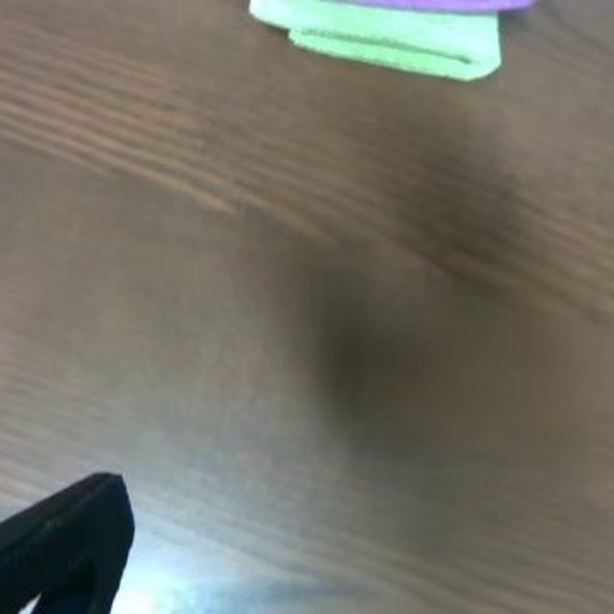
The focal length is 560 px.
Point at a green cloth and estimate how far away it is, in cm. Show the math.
Position in the image: (430, 43)
Edge pixels: (290, 32), (498, 47)
Size in the image = √((498 − 290)² + (47 − 32)²) = 209 px
Actual size ≈ 13.6 cm
Depth = focal length × actual size ÷ size in the image = 560 × 13.6 ÷ 209 = 36.4 cm
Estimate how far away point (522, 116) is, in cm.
38.8
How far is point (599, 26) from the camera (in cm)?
42.6
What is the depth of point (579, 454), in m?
0.327
